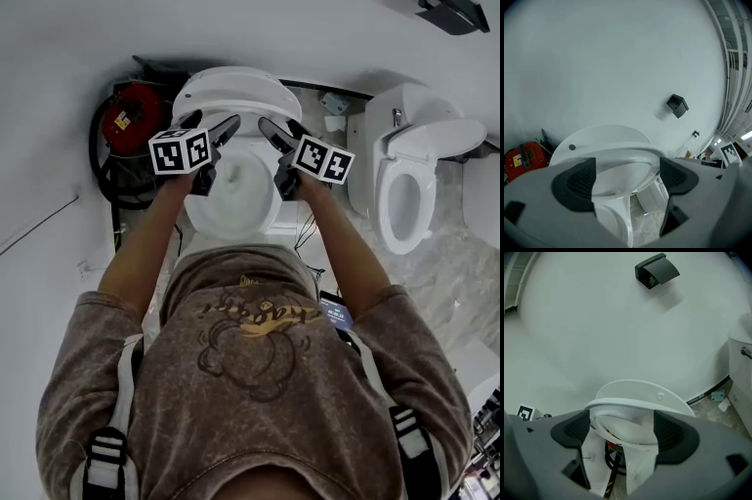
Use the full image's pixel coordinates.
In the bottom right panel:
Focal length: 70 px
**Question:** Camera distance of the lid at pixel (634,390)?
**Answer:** From where the picture was taken, the lid at pixel (634,390) is about 179 mm away.

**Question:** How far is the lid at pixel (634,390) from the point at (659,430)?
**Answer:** The distance separating the lid at pixel (634,390) and the point at (659,430) is roughly 115 mm.

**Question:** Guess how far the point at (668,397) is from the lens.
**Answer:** From the lens, the point at (668,397) is about 157 mm away.

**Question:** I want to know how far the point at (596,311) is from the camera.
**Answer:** Seen from the camera, the point at (596,311) lies at a depth of 307 mm.

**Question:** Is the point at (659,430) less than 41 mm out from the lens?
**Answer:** no

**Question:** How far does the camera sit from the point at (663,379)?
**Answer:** The photo places the point at (663,379) at a depth of 510 mm.

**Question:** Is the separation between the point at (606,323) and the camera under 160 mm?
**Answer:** no

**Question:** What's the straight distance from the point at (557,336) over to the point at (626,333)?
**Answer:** The point at (626,333) lies at a distance from the point at (557,336) of about 589 mm.

